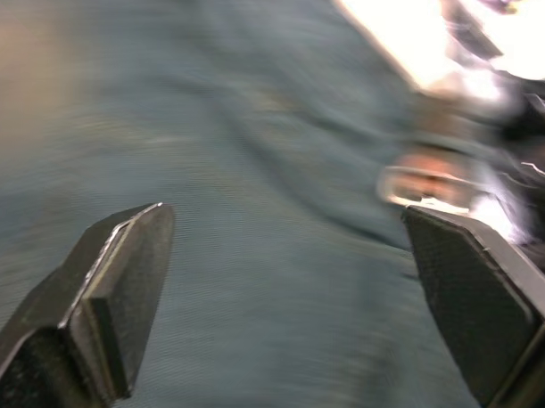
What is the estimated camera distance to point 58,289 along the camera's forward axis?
0.060m

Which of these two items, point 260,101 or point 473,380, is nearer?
point 473,380

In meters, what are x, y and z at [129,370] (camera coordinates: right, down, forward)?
(-0.029, 0.034, 0.071)

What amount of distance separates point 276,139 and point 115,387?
24.2cm

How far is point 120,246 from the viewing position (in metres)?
0.071

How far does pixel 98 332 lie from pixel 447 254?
76mm

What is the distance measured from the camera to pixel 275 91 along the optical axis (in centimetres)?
32.4

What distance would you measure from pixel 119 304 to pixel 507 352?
2.86 inches

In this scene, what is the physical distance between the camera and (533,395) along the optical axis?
6.1 centimetres

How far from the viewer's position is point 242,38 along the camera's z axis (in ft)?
1.124

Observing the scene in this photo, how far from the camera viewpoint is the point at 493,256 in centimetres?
6.9

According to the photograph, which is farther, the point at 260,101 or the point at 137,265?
the point at 260,101

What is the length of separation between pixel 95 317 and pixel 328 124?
29.6cm

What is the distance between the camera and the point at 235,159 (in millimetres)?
263

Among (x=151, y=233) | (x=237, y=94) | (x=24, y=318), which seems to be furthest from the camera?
(x=237, y=94)

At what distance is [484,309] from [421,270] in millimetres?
26

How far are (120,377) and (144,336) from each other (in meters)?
0.011

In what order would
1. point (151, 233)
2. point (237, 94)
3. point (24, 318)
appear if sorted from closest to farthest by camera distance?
point (24, 318), point (151, 233), point (237, 94)

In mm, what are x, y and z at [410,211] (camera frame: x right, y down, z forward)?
(40, 2, 102)

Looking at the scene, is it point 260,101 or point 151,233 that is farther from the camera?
point 260,101

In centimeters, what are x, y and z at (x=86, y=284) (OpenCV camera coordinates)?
(-3.2, 1.4, 6.1)

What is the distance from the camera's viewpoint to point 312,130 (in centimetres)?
31.5

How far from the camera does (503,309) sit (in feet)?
0.212
